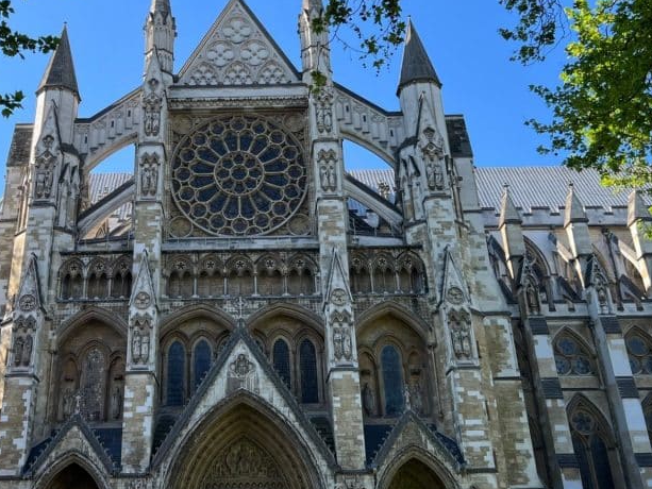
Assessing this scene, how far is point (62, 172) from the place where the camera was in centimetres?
2452

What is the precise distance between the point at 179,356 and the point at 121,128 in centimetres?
906

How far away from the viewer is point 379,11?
1054cm

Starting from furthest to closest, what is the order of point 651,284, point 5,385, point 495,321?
point 651,284
point 495,321
point 5,385

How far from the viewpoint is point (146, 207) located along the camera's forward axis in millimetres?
23688

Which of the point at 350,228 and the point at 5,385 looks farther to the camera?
the point at 350,228

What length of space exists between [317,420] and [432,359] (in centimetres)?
409

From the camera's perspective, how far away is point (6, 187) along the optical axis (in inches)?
1002

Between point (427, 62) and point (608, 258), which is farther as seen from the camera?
point (608, 258)

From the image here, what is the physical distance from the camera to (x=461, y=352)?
22.7 meters

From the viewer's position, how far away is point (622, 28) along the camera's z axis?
1289 centimetres

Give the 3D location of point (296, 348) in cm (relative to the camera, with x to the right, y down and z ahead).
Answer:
(-97, 332, 2358)

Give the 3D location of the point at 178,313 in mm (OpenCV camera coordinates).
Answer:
(-4692, 2179, 22956)

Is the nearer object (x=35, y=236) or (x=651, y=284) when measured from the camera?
(x=35, y=236)

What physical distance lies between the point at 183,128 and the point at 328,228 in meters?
7.10

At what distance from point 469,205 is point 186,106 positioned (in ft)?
35.4

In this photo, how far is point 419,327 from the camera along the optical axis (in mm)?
23630

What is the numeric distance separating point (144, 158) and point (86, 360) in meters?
7.01

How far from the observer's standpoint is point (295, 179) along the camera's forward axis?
26.2m

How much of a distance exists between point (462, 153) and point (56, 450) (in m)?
17.3

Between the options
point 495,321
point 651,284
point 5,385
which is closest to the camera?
point 5,385

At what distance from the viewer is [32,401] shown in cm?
2090

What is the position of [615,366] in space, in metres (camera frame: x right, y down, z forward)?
(11.49, 4.88, 31.03)
